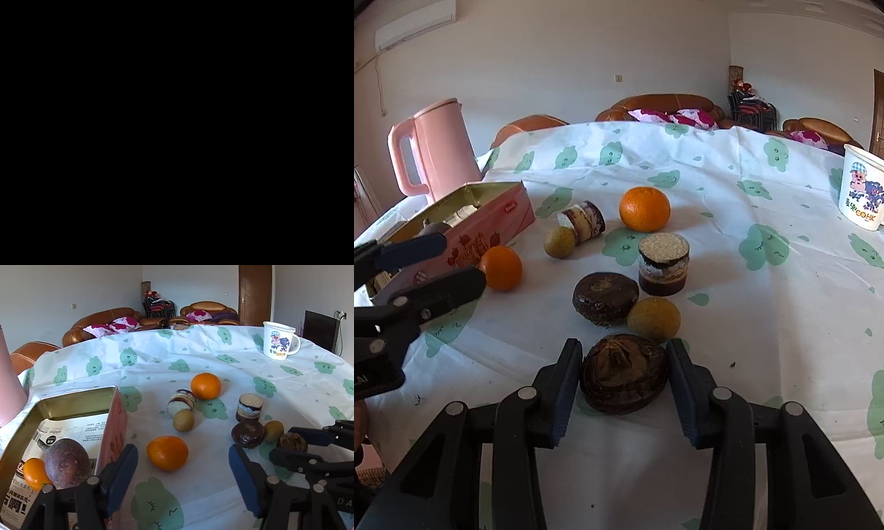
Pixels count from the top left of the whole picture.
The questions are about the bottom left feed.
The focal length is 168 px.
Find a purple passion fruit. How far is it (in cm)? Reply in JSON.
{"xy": [67, 463], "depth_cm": 11.4}
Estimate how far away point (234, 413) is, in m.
0.230
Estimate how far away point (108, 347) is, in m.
0.395
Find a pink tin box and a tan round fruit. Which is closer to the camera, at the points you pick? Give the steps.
Pink tin box: at (113, 433), depth ~ 15.7 cm
Tan round fruit: at (183, 420), depth ~ 19.3 cm
Depths: 15.7 < 19.3
Answer: pink tin box
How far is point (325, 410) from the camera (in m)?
0.220
